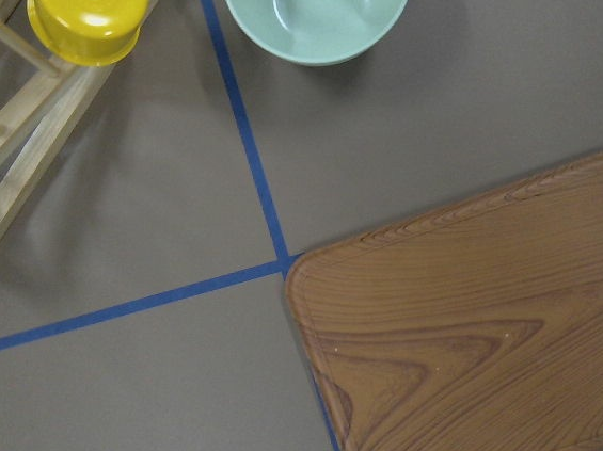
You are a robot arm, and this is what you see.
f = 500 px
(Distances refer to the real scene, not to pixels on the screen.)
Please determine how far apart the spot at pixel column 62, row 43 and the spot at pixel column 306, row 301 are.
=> 10.1 inches.
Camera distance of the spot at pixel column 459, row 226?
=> 15.1 inches.
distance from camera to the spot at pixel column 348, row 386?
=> 15.5 inches.
